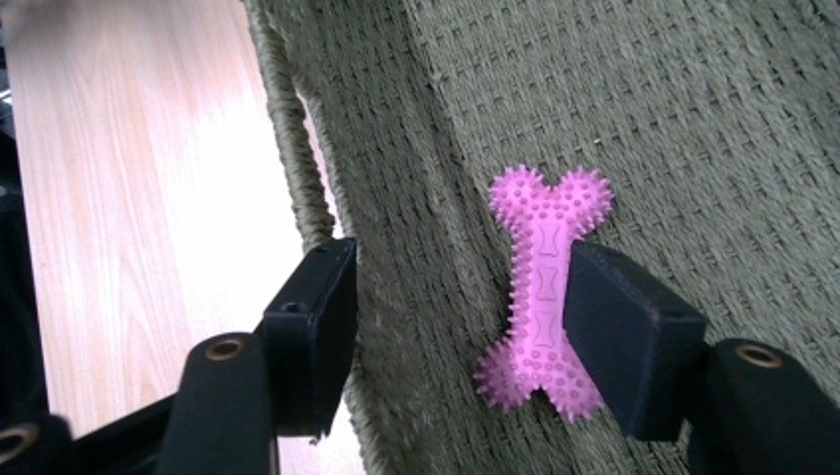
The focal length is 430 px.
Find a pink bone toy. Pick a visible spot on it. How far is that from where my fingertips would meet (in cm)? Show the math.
Where the fingertips would meet: at (453, 262), depth ≈ 11.2 cm
Pink bone toy: at (543, 297), depth ≈ 19.5 cm
Forward = object depth − fingertip depth = 19.5 − 11.2 = 8.3 cm
Right of the fingertips ≈ 4.8 cm
Down from the fingertips ≈ 2.1 cm
Straight-line distance = √(forward² + right² + down²) = √(8.3² + 4.8² + 2.1²) = 9.8 cm
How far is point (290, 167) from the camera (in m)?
0.133
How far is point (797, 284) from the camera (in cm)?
20.3
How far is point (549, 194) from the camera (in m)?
0.205
